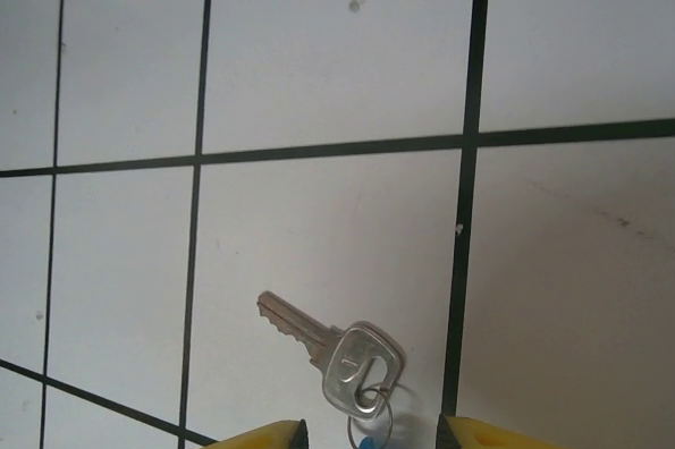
[request] Current distance from fingertips to the key at (340, 354)? (Unit: centimetres) Write numbers in words.
[reply] four centimetres
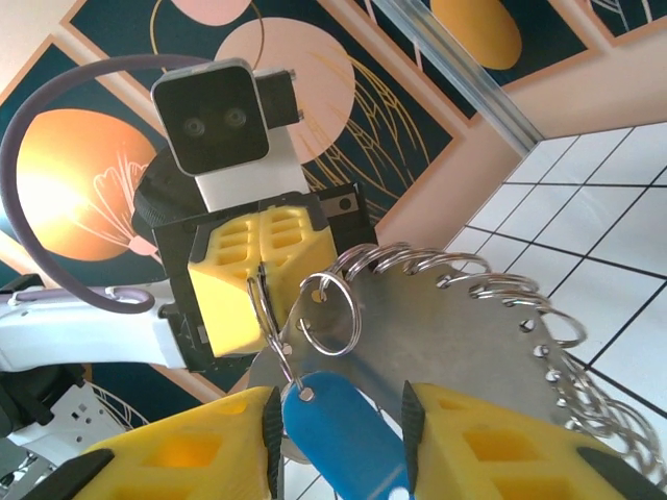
[request] Current distance from fingertips to the blue key at (345, 447)? (Unit: centimetres) Write numbers in words.
[reply] three centimetres
